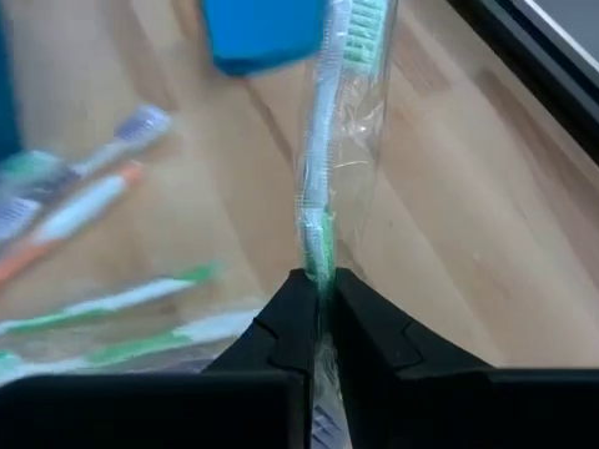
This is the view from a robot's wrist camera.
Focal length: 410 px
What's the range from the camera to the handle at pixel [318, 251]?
approximately 4.2 inches
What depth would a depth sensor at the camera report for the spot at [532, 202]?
approximately 8.2 inches
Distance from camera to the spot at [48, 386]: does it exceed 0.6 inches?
yes
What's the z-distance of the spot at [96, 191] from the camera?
approximately 9.5 inches
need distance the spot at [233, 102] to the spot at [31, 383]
approximately 9.4 inches
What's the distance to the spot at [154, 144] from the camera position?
approximately 9.9 inches
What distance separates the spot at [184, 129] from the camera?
approximately 10.0 inches
